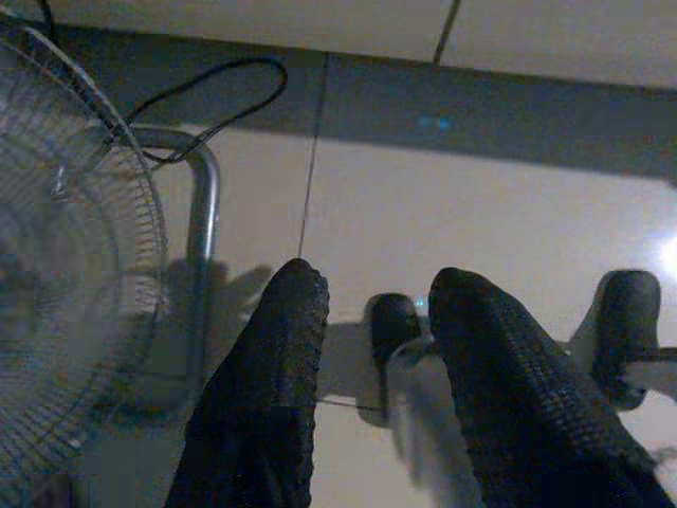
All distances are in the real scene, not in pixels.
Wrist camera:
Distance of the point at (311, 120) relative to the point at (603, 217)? 428 mm
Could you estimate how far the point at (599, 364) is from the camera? 584 mm
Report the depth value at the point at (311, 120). 600 mm
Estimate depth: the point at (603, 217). 590 mm
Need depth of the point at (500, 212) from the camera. 598 mm
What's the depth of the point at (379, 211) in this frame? 608 mm
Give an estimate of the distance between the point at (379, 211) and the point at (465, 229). 124 mm
